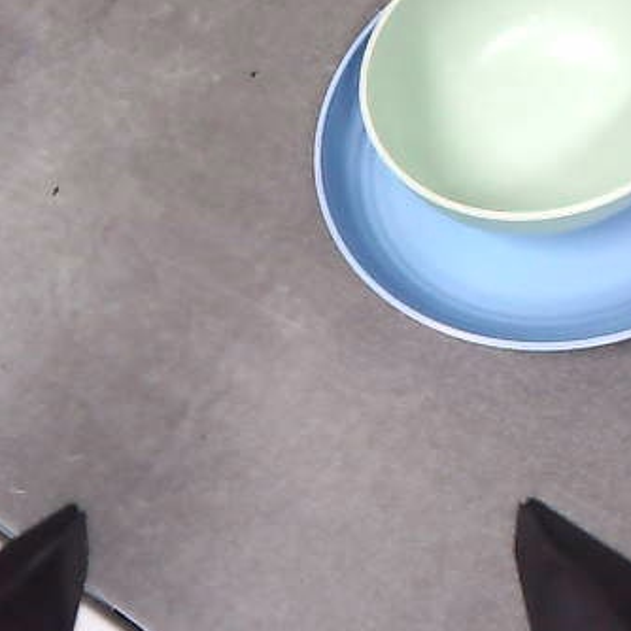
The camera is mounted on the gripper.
Prompt: How far to the left or right of where the gripper is pointing is the bowl at x=539, y=65? Tell me briefly.
Response: Close to 0.108 meters right.

Prompt: How far to the left or right of where the gripper is pointing is the plate at x=569, y=282? Tell me briefly.
Response: Close to 0.111 meters right.

Prompt: What forward distance along the approach axis separates the fingertips from the plate at x=569, y=282? Tell me briefly.
Response: 0.231 meters along the approach axis.

Prompt: Report the distance the bowl at x=539, y=65 lies ahead of the fingertips along the gripper's heading. Answer in a sentence.
Response: The bowl at x=539, y=65 is 0.299 meters ahead.

Prompt: How far vertically does the bowl at x=539, y=65 sit from the gripper's forward line, in the gripper's own frame? Tell me briefly.
Response: Just 0.042 meters up.

